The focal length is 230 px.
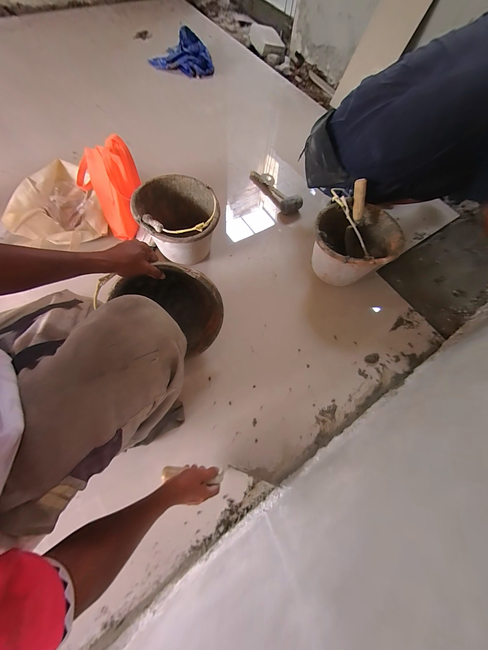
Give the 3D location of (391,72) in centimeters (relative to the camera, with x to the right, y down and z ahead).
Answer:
(39.6, -68.1, 61.7)

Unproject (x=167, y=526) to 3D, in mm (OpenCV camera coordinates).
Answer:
(-189, 501, 571)

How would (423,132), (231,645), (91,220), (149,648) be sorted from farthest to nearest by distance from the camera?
1. (91,220)
2. (423,132)
3. (149,648)
4. (231,645)

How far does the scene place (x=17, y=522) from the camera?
29.0cm

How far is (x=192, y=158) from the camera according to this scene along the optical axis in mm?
1319

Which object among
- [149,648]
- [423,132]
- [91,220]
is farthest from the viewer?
[91,220]

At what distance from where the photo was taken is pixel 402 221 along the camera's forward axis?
105.9cm

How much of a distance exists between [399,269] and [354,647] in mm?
1020

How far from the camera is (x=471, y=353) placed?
1.852 ft

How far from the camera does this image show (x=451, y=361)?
0.60 m

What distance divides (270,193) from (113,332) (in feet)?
3.37

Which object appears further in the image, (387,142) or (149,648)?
(387,142)

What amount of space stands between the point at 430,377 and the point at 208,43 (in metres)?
2.51

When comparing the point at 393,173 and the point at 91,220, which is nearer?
the point at 393,173

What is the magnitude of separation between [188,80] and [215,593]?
2235 mm

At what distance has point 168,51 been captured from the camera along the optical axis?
149.8cm

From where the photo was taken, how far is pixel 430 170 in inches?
26.00

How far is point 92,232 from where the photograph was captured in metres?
0.85

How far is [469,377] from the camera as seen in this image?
48.7 cm

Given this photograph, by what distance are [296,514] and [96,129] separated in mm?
1945

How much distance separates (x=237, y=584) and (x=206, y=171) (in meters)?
1.65

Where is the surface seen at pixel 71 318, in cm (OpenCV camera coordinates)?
(-39.9, -1.5, 53.1)

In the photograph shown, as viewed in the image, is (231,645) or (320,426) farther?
(320,426)
